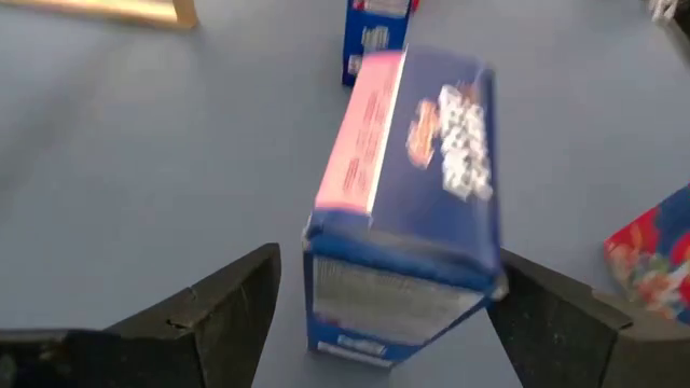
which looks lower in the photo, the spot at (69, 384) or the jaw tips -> the spot at (69, 384)
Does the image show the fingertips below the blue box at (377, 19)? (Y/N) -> Y
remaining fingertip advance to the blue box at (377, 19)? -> 0.157 metres
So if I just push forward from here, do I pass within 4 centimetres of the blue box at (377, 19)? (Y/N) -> N
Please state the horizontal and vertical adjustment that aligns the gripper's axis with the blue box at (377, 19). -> right by 0.009 metres, then up by 0.087 metres
